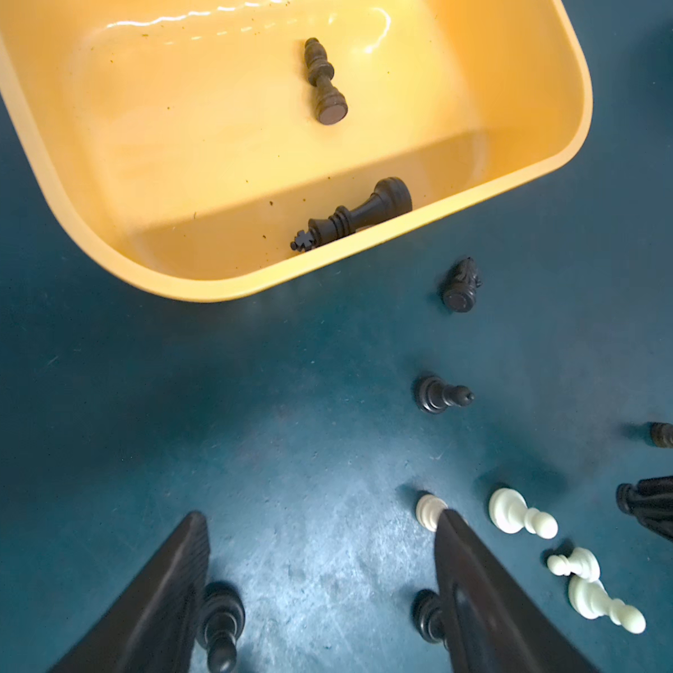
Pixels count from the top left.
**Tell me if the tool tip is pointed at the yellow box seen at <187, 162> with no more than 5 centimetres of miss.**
No

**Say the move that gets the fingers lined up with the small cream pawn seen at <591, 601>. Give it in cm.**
In the plane normal to the approach direction, the tool must move to align with the small cream pawn seen at <591, 601> by 14.8 centimetres right and 12.9 centimetres down.

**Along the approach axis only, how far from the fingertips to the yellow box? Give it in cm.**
Depth-wise, along the approach, the yellow box lies in front of the fingers by 13.7 centimetres.

